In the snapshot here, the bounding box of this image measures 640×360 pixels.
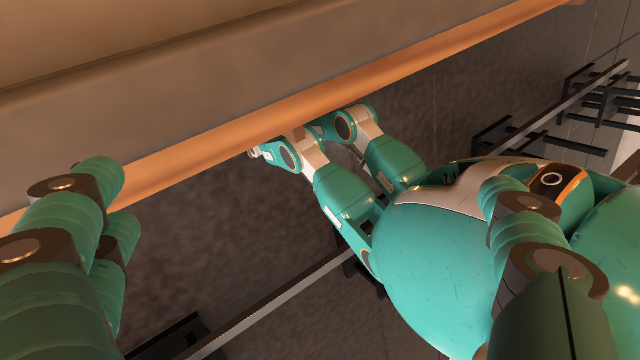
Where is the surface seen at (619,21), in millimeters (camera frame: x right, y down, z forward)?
(2513, -1330, 2765)

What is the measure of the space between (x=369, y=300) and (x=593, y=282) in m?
2.281

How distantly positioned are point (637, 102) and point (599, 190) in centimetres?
278.8

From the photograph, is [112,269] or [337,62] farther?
[337,62]

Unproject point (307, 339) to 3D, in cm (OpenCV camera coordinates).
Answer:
(-7.5, 95.7, 197.7)

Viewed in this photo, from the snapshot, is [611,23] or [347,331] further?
[611,23]

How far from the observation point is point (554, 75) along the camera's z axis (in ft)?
8.141

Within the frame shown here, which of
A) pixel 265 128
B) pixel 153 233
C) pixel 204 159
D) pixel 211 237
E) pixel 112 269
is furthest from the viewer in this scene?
pixel 211 237

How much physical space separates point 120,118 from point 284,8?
12.9 centimetres

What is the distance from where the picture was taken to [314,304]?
74.52 inches

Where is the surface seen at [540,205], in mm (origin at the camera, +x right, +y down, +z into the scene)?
(70, 8, 104)

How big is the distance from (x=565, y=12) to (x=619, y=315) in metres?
2.644

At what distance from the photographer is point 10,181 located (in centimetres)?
17.4

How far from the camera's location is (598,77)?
92.20 inches

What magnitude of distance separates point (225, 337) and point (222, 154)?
1.115 m

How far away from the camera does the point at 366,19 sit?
259mm

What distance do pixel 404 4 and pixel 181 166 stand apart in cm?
26.3

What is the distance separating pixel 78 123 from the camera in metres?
0.181

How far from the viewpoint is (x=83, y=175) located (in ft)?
0.324

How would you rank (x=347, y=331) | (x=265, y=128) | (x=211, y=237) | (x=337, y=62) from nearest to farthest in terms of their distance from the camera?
(x=337, y=62) → (x=265, y=128) → (x=211, y=237) → (x=347, y=331)

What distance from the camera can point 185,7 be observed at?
0.219 metres

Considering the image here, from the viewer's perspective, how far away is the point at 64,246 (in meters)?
0.067

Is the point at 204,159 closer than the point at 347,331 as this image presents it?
Yes
